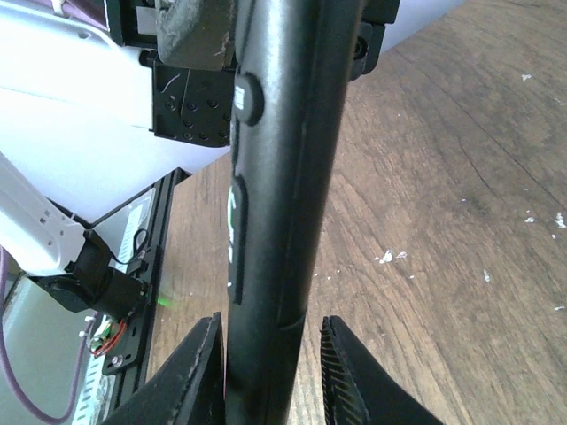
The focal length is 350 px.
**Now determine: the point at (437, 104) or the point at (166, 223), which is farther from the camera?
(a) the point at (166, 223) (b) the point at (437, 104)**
(a) the point at (166, 223)

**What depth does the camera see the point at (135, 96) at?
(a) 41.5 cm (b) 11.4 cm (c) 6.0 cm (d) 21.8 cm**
(d) 21.8 cm

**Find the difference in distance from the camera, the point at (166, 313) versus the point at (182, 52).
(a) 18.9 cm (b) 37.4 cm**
(b) 37.4 cm

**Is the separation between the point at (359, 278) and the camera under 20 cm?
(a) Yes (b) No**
(b) No

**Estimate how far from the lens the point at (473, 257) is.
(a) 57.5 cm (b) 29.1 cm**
(b) 29.1 cm

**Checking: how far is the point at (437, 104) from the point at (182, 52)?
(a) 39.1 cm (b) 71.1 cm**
(a) 39.1 cm

